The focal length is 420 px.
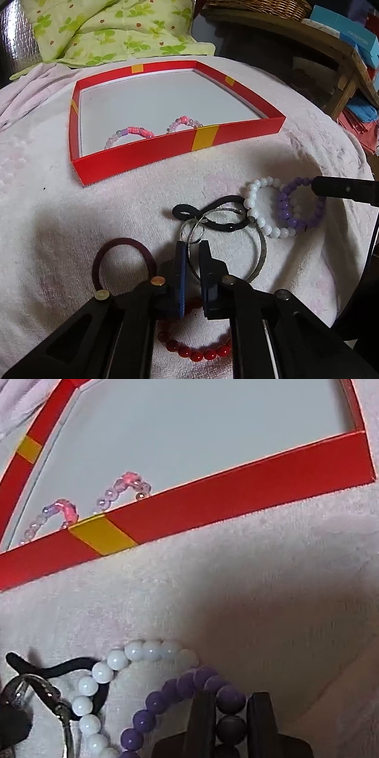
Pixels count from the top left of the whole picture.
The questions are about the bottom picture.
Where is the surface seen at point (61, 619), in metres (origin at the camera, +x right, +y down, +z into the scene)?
(-0.072, 0.028, 0.225)

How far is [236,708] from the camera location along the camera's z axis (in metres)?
0.121

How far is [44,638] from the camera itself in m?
0.225

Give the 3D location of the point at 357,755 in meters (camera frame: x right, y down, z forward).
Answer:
(0.053, 0.059, 0.114)

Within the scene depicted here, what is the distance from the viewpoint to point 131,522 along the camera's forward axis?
20.2 centimetres

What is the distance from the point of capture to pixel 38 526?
0.932ft

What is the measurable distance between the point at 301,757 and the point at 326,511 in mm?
118

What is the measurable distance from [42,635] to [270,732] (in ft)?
0.569

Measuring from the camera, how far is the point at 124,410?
0.317 metres

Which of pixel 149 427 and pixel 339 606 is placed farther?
pixel 149 427

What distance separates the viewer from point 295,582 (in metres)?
0.161

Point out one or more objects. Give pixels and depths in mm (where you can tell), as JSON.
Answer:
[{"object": "red box lid", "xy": [260, 498], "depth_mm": 182}, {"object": "purple bead bracelet", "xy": [152, 713]}]

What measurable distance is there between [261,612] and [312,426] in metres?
0.106

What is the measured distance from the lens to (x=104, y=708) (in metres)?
0.176

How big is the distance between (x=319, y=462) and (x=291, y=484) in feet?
0.056

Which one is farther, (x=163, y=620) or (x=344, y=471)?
(x=163, y=620)

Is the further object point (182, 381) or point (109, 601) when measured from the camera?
point (182, 381)

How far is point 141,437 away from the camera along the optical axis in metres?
0.275
